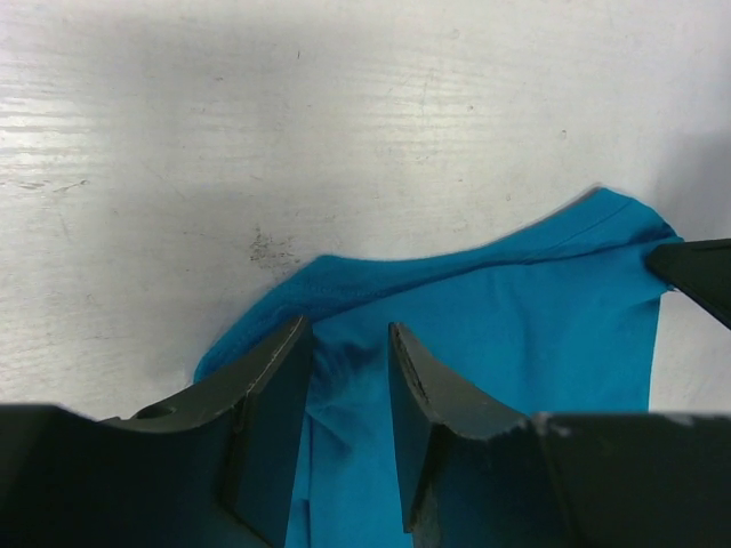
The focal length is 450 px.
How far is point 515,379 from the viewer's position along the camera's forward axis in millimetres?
218

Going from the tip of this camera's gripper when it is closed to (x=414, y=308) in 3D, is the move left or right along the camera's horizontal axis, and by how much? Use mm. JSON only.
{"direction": "right", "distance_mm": 26}

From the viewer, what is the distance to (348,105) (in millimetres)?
155

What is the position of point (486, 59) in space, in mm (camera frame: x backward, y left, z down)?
(-172, -47, -85)

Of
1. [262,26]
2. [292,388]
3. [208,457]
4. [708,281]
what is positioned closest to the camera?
[208,457]

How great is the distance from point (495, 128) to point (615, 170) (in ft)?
0.268

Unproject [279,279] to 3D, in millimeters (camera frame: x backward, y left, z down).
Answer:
(-163, 30, 0)

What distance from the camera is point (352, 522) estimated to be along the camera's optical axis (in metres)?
0.195

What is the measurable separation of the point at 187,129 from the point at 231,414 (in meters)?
0.097

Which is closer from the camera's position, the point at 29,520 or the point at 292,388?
the point at 29,520

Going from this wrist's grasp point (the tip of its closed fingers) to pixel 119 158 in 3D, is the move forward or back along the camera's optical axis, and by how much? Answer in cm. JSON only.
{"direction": "back", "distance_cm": 2.0}

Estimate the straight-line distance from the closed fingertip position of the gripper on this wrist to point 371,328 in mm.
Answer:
30

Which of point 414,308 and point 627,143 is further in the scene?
point 627,143

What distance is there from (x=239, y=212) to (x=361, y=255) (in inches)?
1.95

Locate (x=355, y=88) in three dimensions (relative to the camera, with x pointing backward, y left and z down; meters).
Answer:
(-0.154, 0.003, -0.066)

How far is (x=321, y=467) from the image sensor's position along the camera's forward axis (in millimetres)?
181

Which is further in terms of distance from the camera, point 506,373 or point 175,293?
point 506,373

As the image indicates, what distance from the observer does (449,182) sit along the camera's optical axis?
0.182 meters

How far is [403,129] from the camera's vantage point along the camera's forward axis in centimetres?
16.6

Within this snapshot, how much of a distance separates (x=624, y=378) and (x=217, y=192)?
0.790 ft

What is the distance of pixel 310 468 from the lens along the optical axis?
182mm

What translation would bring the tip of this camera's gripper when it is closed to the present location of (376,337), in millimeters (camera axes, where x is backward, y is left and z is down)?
(-30, -10, 6)

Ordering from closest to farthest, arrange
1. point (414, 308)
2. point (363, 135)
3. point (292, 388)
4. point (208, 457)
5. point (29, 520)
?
1. point (29, 520)
2. point (208, 457)
3. point (292, 388)
4. point (363, 135)
5. point (414, 308)

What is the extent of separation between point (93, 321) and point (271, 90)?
0.092 m

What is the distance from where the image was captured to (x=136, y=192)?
5.30 inches

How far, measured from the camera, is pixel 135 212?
136 mm

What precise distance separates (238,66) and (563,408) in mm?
222
